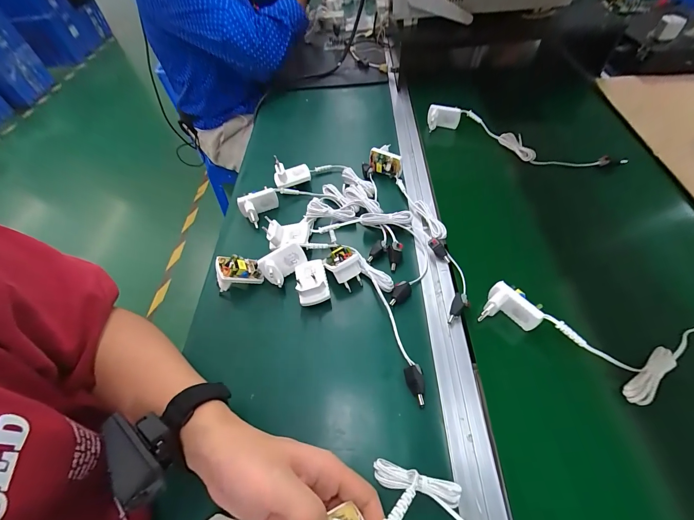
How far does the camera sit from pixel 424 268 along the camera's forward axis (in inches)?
16.30

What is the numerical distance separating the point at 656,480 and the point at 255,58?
0.949m

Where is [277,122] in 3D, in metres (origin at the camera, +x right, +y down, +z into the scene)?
(-0.159, -0.317, 0.707)

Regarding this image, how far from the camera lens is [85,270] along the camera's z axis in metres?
0.331

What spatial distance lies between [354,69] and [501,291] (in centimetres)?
71.8

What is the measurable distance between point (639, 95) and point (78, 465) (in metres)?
1.004

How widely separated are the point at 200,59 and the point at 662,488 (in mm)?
1176

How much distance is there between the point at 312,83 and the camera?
77.8cm

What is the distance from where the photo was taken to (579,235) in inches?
27.21

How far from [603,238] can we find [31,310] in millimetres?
930

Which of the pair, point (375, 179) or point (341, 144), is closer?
point (375, 179)

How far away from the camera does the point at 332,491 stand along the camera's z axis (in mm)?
227

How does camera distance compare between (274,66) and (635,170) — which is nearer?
(635,170)

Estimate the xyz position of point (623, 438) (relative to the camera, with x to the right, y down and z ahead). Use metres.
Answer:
(0.336, 0.216, 0.374)

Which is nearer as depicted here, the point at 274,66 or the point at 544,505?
the point at 544,505

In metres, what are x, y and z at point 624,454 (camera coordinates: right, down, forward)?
(0.336, 0.235, 0.372)

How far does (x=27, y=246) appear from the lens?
286mm

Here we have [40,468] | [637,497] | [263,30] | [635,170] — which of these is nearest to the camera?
[40,468]

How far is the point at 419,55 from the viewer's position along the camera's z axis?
79.1cm

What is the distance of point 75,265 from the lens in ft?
1.070

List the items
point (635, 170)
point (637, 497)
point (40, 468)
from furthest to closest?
point (635, 170), point (637, 497), point (40, 468)

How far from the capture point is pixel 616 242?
67.5 cm

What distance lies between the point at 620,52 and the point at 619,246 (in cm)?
44.4
